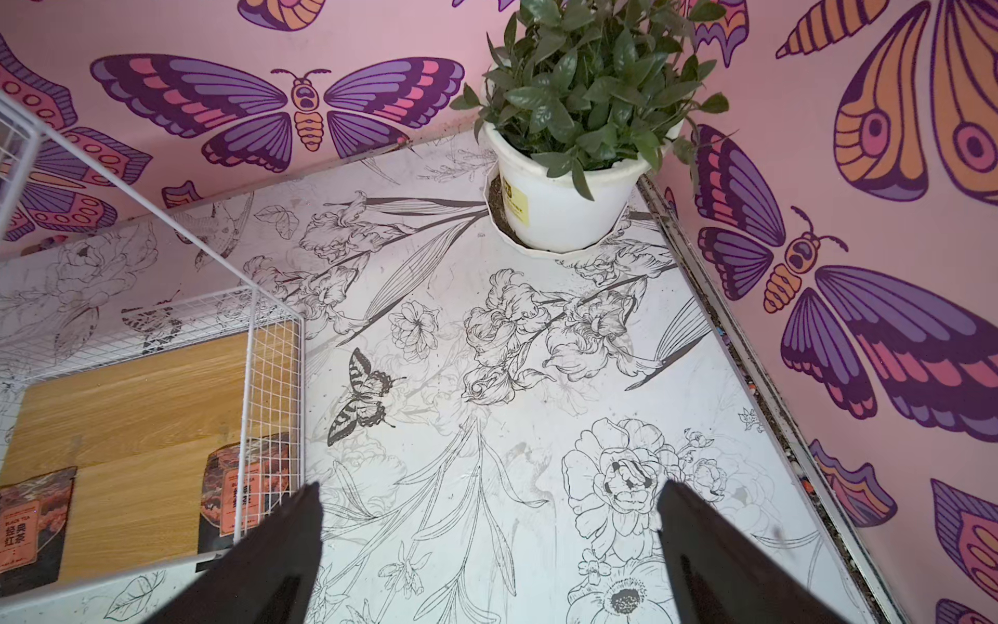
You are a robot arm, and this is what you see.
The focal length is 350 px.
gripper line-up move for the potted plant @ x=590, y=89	Right 2.4 inches, up 4.0 inches
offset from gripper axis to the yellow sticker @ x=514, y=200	Right 0.8 inches, up 0.8 inches
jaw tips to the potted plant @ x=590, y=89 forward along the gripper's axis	7.4 inches
